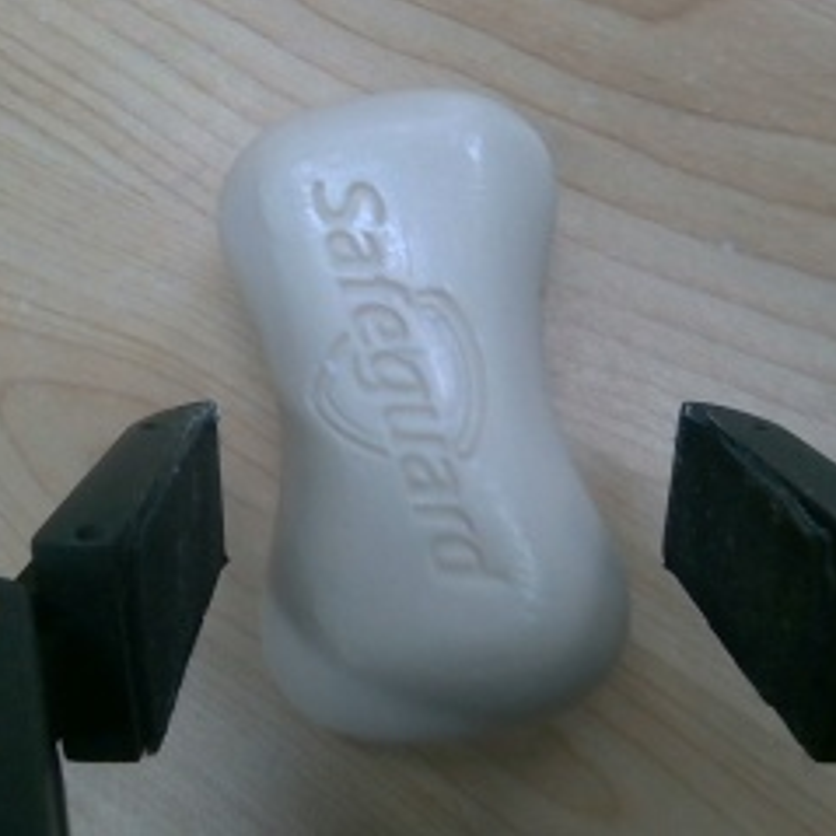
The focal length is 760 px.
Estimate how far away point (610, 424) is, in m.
0.12
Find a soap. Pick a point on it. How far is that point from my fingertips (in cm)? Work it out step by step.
Where the fingertips would meet: pixel (447, 459), depth ≈ 11.2 cm
Soap: pixel (445, 617), depth ≈ 9.5 cm
Forward = object depth - fingertip depth = 9.5 - 11.2 = -1.7 cm
Right of the fingertips ≈ -0.1 cm
Down from the fingertips ≈ 1.9 cm
Total distance = sqrt(forward^2 + right^2 + down^2) = sqrt((-1.7)^2 + (-0.1)^2 + 1.9^2) = 2.6 cm
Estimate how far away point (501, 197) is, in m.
0.10
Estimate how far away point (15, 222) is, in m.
0.14
